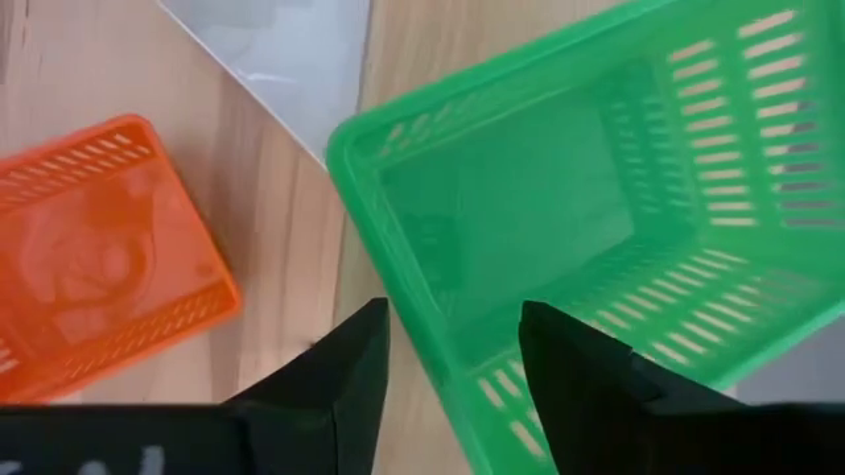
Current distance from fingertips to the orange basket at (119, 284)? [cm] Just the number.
25.3
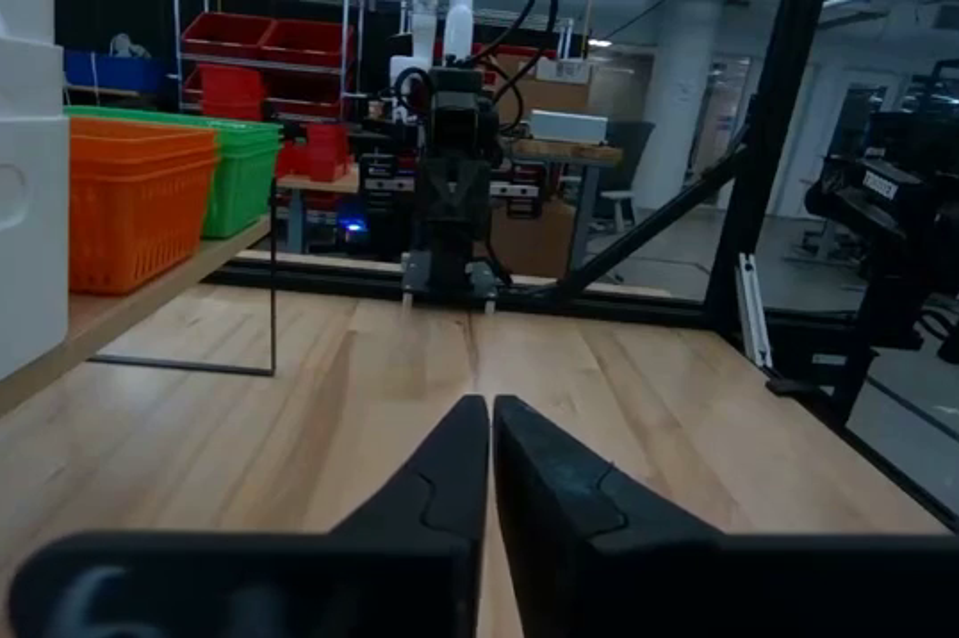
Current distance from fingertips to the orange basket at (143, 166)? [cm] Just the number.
22.6
